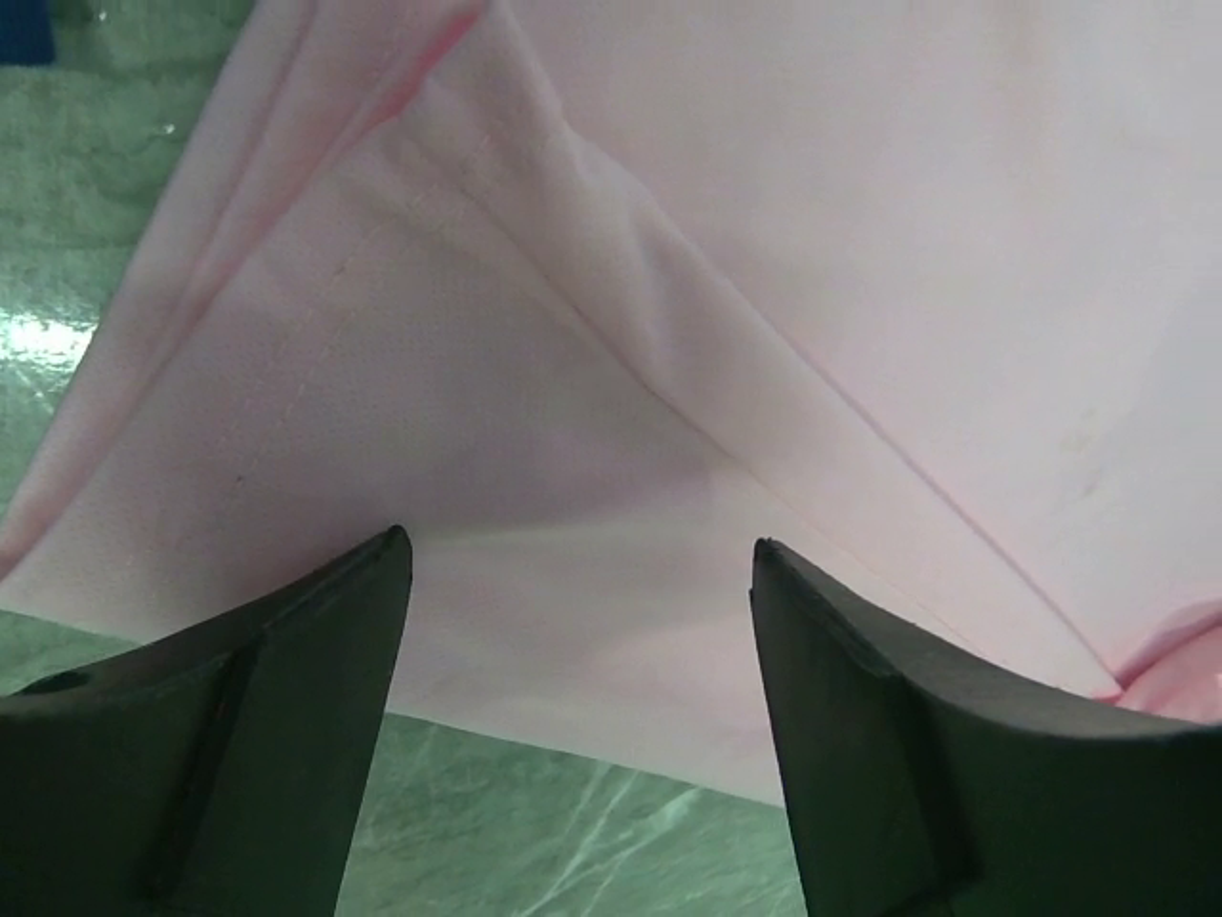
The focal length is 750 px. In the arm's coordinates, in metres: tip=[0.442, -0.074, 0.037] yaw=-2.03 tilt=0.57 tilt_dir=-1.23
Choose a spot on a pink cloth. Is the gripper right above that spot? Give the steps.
Pink cloth: pixel (600, 295)
Going straight down, the gripper lands at: (546, 507)
Offset right in the image ≈ 0.012 m
Offset up in the image ≈ 0.045 m
Image right, in the arm's axes = (cos(yaw), sin(yaw)) = (cos(-2.03), sin(-2.03)) = (-0.443, -0.896)
Image up, in the arm's axes = (-sin(yaw), cos(yaw)) = (0.896, -0.443)
Move = offset right × image right + offset up × image up = 0.012 × (-0.443, -0.896) + 0.045 × (0.896, -0.443) = (0.035, -0.031) m
Target = tip + move = (0.442, -0.074) + (0.035, -0.031) = (0.477, -0.105) m
Length of the move = √(0.035² + (-0.031)²) = 0.047 m
Lined up (within 0.02 m)? 0.047 ≥ 0.02, so no
